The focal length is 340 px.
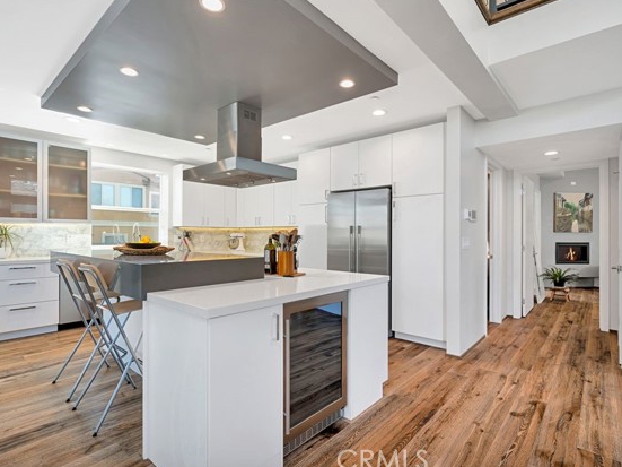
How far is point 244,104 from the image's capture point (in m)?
2.70

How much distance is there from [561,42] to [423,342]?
2843 mm

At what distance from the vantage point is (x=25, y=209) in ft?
13.9

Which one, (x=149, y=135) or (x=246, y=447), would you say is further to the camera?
(x=149, y=135)

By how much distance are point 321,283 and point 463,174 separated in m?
2.07

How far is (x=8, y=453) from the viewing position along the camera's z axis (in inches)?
74.2

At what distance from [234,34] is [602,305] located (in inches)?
198

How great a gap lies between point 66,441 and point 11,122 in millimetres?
3584

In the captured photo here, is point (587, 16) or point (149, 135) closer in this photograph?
point (587, 16)

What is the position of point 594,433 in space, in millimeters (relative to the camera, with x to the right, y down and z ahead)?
(1661, 1171, 1961)

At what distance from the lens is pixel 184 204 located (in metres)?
5.39

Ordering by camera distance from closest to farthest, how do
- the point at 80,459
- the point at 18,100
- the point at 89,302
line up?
1. the point at 80,459
2. the point at 89,302
3. the point at 18,100

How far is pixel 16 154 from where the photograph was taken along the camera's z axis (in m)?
4.19

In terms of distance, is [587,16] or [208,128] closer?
[587,16]

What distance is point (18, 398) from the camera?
2516 mm

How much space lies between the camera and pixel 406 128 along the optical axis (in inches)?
153

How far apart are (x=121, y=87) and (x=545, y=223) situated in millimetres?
8386

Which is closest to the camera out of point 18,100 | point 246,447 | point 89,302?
point 246,447

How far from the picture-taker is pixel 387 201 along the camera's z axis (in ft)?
12.4

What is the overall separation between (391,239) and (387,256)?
198 millimetres

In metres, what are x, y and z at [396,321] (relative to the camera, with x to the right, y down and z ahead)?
(0.96, 0.98, 3.80)

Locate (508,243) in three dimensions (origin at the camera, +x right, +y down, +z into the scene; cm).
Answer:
(279, 14, 478)

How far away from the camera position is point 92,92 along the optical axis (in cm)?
247
